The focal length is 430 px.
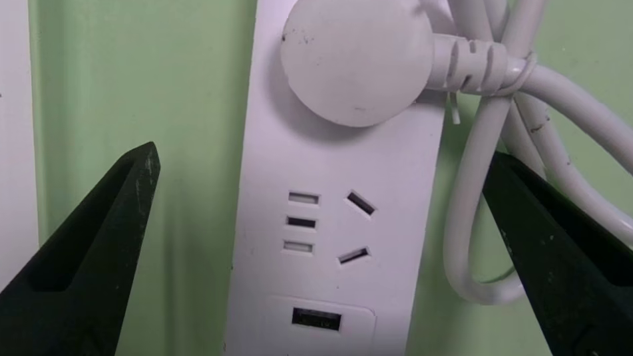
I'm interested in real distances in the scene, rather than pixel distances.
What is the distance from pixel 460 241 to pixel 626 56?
0.247ft

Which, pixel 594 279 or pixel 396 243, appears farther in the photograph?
pixel 396 243

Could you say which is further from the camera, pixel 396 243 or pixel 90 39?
pixel 90 39

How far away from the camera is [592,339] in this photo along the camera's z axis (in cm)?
8.1

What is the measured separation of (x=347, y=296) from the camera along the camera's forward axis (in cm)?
11.0

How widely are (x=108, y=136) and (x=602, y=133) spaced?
0.453ft

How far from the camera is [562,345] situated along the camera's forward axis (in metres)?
0.090

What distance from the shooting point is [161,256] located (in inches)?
5.66

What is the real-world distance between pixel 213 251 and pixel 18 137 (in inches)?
3.11

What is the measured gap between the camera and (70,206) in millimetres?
140

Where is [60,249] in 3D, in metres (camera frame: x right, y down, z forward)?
(-0.049, 0.014, 0.079)

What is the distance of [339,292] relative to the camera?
11.0 centimetres

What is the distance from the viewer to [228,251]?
0.467ft

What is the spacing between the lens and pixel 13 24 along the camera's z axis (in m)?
0.137

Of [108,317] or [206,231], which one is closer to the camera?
[108,317]

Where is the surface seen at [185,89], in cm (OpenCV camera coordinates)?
(-4.2, -2.9, 13.6)

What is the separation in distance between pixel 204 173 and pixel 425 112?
0.073m

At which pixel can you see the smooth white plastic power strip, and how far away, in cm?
(329,199), 10.7 cm
